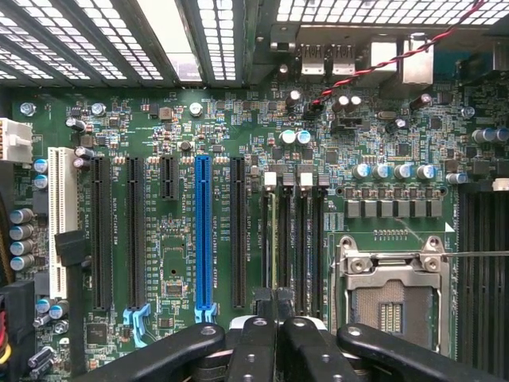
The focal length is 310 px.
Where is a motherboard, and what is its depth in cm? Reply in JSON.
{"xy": [205, 196], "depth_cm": 18.7}
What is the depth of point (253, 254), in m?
0.19
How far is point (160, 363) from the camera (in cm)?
8.0
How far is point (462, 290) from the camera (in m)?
0.20
